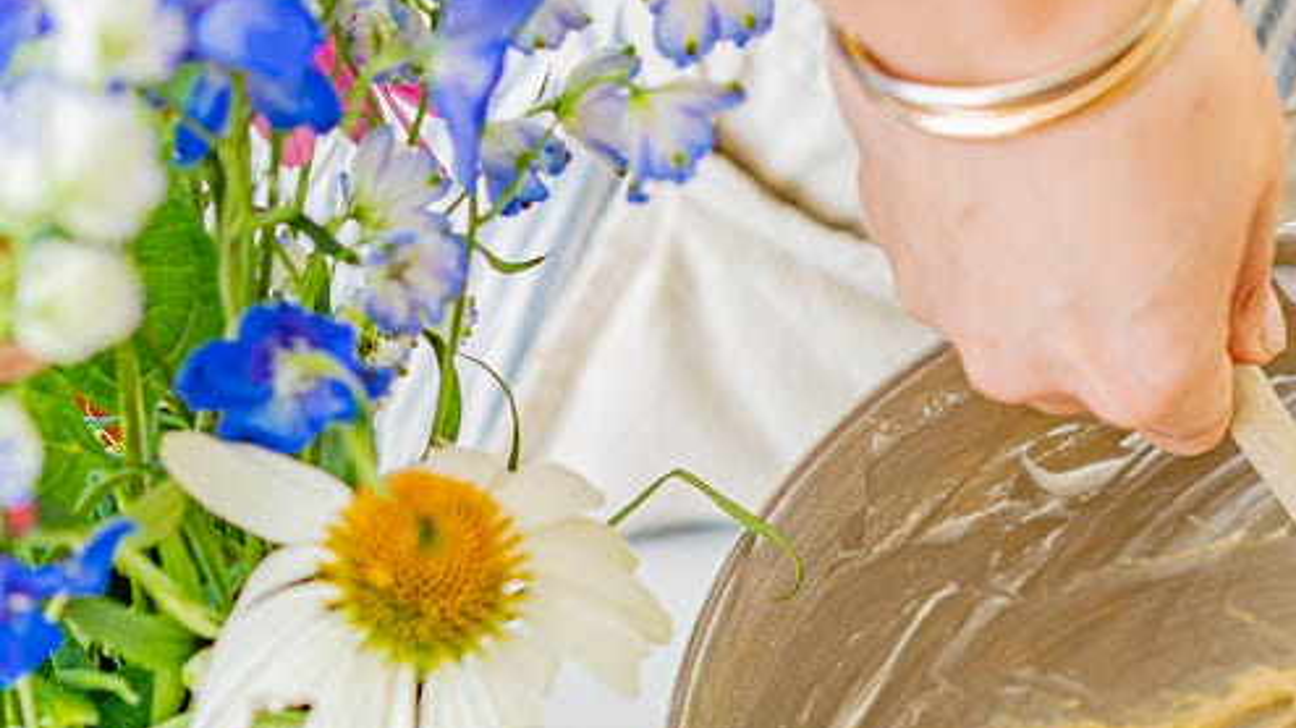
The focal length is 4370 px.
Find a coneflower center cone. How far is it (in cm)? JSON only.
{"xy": [425, 566], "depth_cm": 69.3}
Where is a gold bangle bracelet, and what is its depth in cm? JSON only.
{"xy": [1082, 72], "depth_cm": 73.7}
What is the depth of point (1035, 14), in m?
0.727
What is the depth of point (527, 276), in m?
1.074
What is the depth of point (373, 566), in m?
0.692
